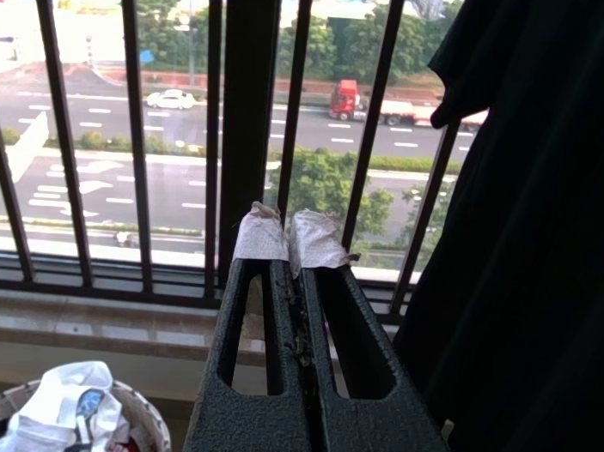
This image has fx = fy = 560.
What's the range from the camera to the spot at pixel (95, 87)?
90cm
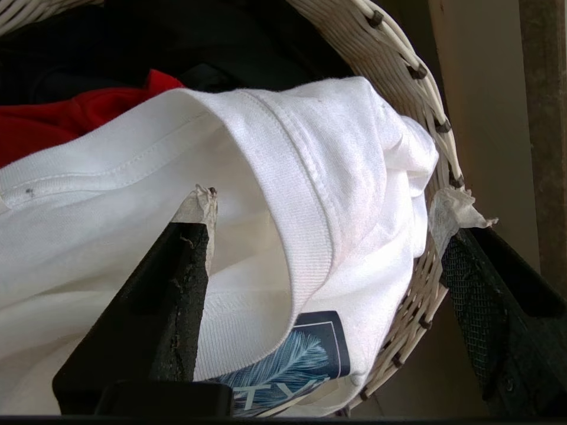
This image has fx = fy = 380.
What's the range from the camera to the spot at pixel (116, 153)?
17cm
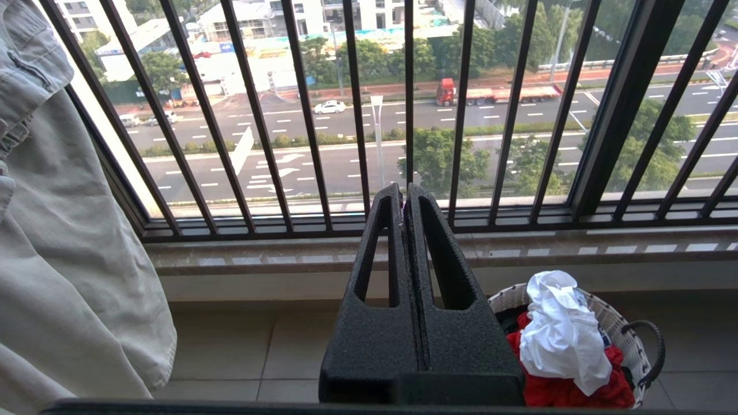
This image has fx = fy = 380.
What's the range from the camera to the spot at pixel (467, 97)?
94cm
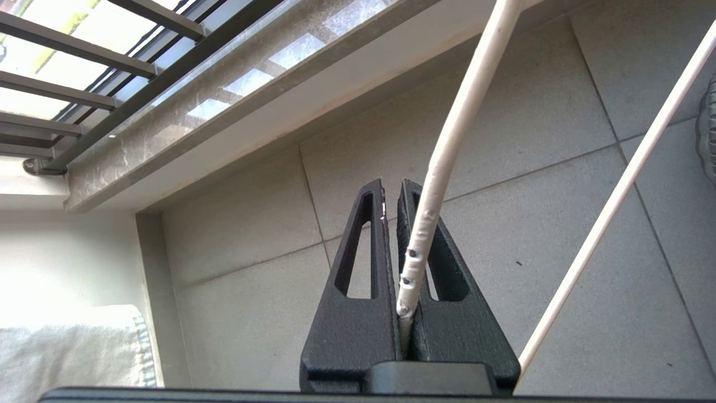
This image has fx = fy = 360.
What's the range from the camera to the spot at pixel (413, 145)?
75cm
